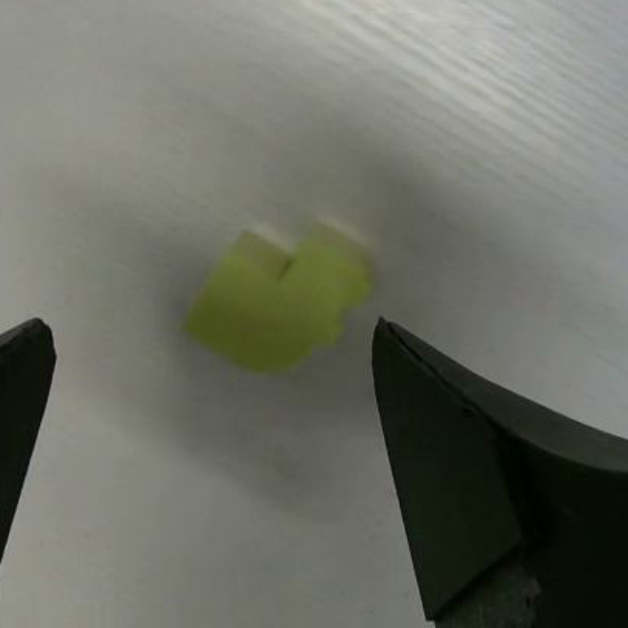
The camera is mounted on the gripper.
Operator question: is the lime brick at pixel column 280, row 301 to the gripper's left in this view? (yes/no)

No.

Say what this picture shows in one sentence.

A small yellow-green object with a notch in its top edge sits on a pale surface between the two dark jaws of a gripper.

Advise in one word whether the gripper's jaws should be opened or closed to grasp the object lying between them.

Closed

Give the depth of the lime brick at pixel column 280, row 301 relative to the camera. Round it.

From the viewpoint of this photo, the lime brick at pixel column 280, row 301 is 7 inches away.

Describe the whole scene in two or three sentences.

A gripper's two dark jaws reach in from the left and right edges over a pale, whitish-grey surface. Between them is a single blurry yellow-green object with a notched, irregular outline. Soft shadows fall around it, and a bright sheen shows on the surface toward the upper right.

